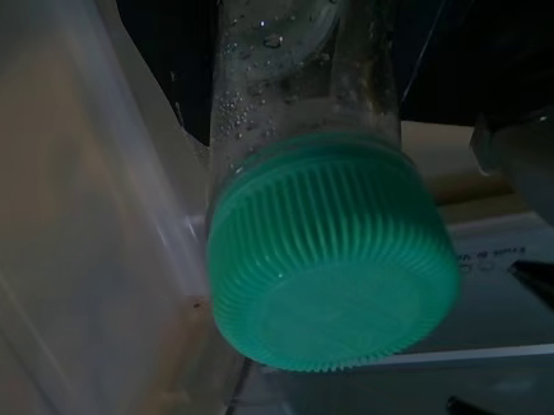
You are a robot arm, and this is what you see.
foreground pick, the spot at pixel (91,144) vs the spot at pixel (366,47): the spot at pixel (366,47)
pixel of the green cap: (335,257)
